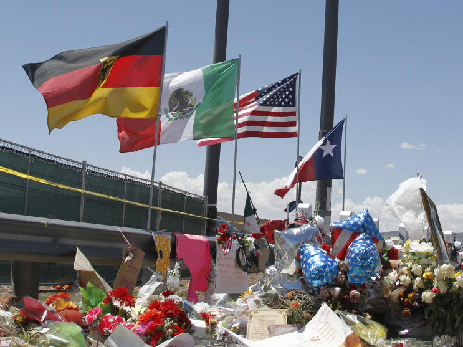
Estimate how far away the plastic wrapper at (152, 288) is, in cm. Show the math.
Edges: (160, 279), (135, 307)
Actual size ≈ 35.3 cm
Apparent size = sqrt((160 - 135)^2 + (307 - 279)^2) = 38 px
Focal length ≈ 790 px
Distance from the camera = focal length * actual size / apparent size = 790 * 35.3 / 38 = 733.9 cm
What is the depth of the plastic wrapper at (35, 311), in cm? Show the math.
Edges: (20, 297), (61, 321)
Actual size ≈ 35.2 cm
Apparent size = sqrt((61 - 20)^2 + (321 - 297)^2) = 48 px
Distance from the camera = focal length * actual size / apparent size = 790 * 35.2 / 48 = 579.3 cm
